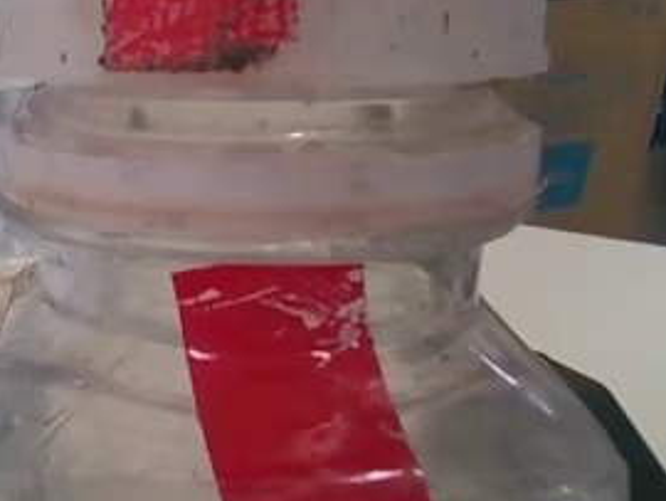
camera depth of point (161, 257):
6.3 cm.
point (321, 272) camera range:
6.4 cm.
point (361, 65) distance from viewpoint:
6.2 cm.
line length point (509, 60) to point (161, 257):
2.6 cm.
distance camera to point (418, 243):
6.6 cm.
